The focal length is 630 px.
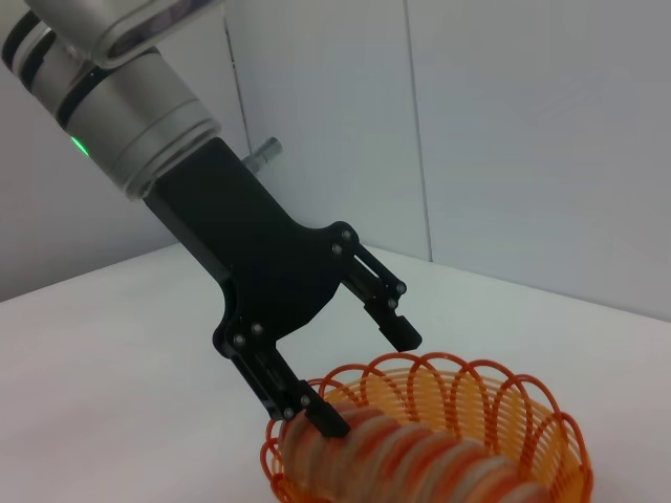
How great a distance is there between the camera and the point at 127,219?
97.6cm

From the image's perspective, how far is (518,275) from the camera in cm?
63.5

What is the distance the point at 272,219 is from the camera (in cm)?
27.4

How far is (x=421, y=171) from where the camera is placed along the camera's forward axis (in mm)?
700

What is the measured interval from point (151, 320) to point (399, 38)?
397 mm

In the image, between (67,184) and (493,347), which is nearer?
(493,347)

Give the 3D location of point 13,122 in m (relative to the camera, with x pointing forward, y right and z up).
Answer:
(0.864, -0.444, 0.177)

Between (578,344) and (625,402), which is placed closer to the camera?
(625,402)

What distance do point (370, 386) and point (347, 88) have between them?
0.451 meters

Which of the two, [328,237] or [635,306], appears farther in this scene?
[635,306]

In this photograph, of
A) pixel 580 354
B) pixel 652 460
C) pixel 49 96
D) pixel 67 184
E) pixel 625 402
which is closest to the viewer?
pixel 49 96

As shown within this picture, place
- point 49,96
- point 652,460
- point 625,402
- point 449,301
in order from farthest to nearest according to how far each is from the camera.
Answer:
1. point 449,301
2. point 625,402
3. point 652,460
4. point 49,96

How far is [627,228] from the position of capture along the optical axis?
1.710 feet

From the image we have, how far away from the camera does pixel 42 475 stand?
44.9cm

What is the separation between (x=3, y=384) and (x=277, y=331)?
0.445m

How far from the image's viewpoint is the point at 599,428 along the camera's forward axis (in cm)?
40.1

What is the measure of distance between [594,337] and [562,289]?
9.9 centimetres

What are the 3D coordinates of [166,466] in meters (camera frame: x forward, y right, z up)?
(0.435, -0.120, -0.145)

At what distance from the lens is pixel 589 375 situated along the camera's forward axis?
0.457m

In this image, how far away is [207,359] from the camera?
577mm

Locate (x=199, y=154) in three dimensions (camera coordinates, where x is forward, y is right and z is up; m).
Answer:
(0.268, -0.060, 0.041)

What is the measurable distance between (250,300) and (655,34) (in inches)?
14.04

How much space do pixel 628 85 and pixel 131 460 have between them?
45.0cm
